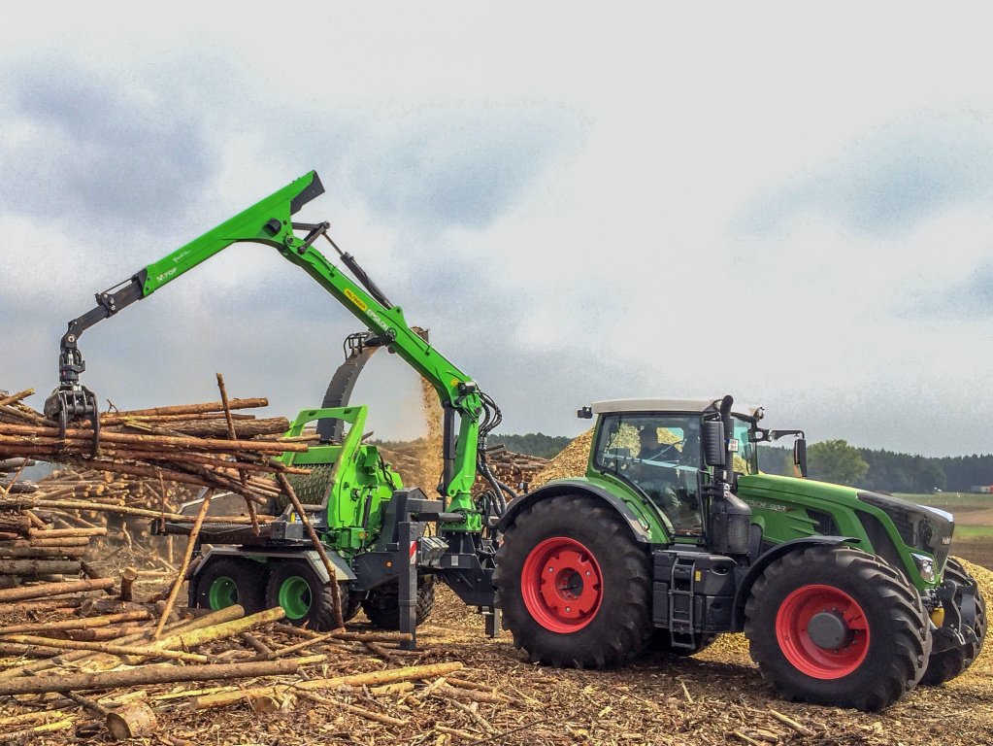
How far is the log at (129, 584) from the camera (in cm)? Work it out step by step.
Edges: (131, 568), (123, 601)
Physical span: about 35.1 cm
Apparent span = sqrt((131 - 123)^2 + (601 - 568)^2) = 34 px
Focal length: about 1000 px
Distance = focal length * physical span / apparent span = 1000 * 35.1 / 34 = 1032.4 cm
